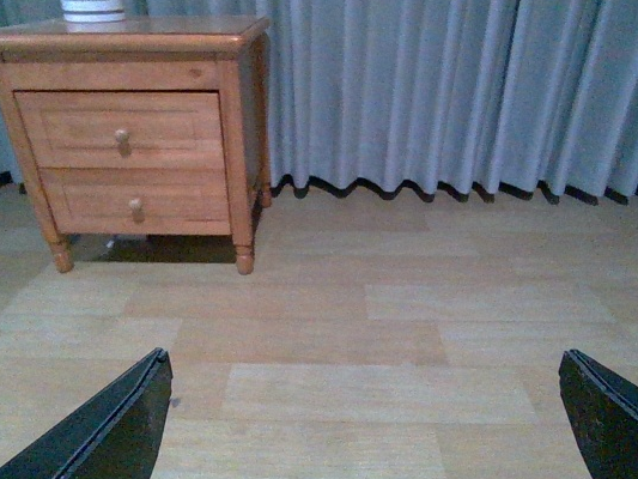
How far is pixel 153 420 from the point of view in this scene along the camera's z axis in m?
0.090

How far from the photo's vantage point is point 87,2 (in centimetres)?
90.9

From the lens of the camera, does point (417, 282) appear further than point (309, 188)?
No

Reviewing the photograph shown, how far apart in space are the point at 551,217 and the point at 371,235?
1.731ft

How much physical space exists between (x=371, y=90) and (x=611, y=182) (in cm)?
74.9

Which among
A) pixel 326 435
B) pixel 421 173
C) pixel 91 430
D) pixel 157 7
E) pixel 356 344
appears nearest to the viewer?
pixel 91 430

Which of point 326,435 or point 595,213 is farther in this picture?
point 595,213

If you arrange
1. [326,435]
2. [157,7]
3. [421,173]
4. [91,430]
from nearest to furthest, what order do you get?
[91,430], [326,435], [157,7], [421,173]

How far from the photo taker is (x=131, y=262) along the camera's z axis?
1.135m

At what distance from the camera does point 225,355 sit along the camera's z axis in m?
0.877

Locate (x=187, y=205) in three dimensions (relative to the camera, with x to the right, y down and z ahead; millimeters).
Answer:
(-262, -67, 957)

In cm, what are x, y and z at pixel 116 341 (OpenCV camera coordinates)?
(-38.5, 19.5, 89.9)

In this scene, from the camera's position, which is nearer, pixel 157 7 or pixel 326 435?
pixel 326 435

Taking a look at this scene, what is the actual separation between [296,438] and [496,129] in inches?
38.53

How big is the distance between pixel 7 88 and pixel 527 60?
1.133 metres

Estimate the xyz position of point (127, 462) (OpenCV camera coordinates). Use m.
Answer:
(-0.033, 0.039, 0.081)

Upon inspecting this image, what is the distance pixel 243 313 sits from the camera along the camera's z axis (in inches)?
38.79

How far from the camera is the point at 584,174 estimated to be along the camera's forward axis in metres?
1.331

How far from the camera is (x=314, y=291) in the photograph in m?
1.048

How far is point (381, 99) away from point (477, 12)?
11.79 inches

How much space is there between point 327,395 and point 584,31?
1056 millimetres

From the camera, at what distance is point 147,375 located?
0.292 ft

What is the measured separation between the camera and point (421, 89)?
4.100 ft
